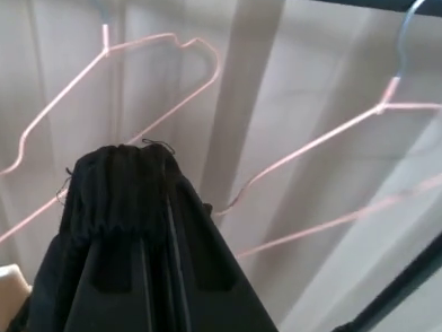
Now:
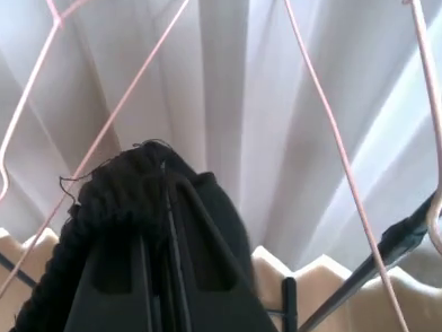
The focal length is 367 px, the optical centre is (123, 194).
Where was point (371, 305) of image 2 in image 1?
out of view
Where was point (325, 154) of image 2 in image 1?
[297, 254]
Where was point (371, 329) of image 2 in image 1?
out of view
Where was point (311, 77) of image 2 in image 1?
[299, 179]
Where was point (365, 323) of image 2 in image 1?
out of view
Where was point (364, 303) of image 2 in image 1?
out of view
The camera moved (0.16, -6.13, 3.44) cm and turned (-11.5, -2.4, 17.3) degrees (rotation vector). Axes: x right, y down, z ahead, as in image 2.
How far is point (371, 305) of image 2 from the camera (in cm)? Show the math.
Same point in image 1: out of view, so can't triangulate
Estimated depth ≈ 114.7 cm
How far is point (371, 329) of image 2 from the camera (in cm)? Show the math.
Same point in image 1: out of view, so can't triangulate
Estimated depth ≈ 111.2 cm
